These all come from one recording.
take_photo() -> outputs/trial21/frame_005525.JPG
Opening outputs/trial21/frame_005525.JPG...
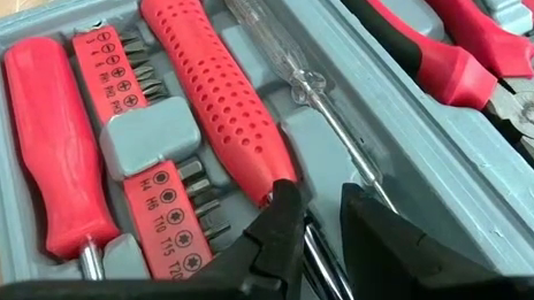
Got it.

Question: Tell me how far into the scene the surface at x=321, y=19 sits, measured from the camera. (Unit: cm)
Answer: Around 13.1cm

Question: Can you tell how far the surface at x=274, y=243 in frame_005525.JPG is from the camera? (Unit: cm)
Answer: Around 7.0cm

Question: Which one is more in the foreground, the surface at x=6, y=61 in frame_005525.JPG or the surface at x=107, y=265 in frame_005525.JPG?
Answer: The surface at x=107, y=265 in frame_005525.JPG

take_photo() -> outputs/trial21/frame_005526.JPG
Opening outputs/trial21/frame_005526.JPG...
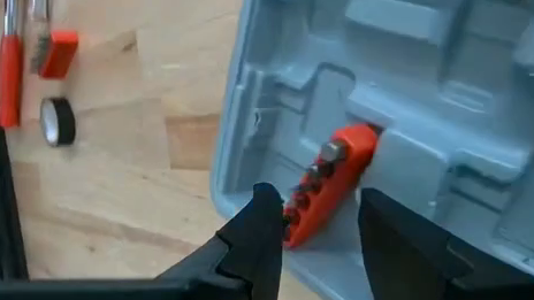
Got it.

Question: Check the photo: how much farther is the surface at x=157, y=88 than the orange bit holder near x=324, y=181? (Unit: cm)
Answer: Around 10.1cm

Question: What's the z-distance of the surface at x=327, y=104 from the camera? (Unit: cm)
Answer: Around 14.0cm

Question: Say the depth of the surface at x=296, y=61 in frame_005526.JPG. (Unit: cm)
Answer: Around 14.7cm

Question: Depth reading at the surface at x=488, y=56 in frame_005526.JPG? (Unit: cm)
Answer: Around 10.2cm

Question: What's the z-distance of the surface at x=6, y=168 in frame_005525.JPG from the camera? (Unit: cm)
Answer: Around 11.2cm

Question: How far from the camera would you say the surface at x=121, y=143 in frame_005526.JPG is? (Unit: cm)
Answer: Around 26.8cm

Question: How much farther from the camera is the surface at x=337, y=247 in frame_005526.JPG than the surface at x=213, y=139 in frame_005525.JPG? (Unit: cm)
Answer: 2.3cm

